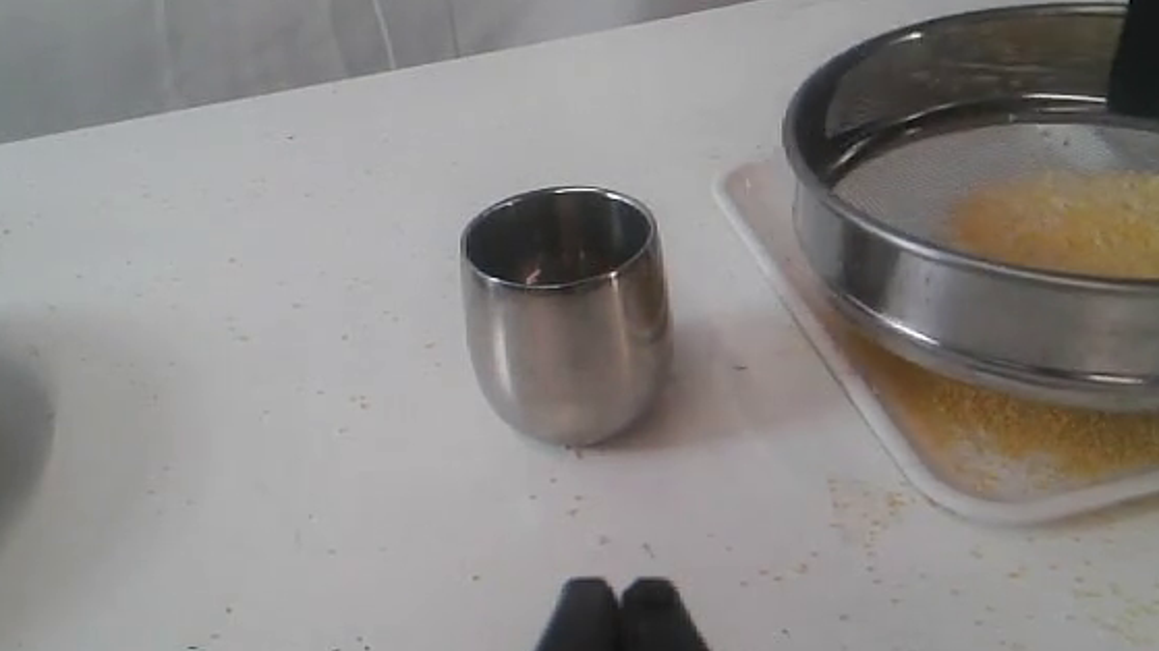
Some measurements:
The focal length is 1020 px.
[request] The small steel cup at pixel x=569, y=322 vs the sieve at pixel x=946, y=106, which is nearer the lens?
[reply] small steel cup
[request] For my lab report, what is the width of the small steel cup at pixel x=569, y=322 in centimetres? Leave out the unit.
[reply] 6.8
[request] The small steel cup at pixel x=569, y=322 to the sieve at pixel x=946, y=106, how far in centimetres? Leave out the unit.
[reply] 25.0
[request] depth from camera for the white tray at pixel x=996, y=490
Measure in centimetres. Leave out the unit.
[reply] 33.5
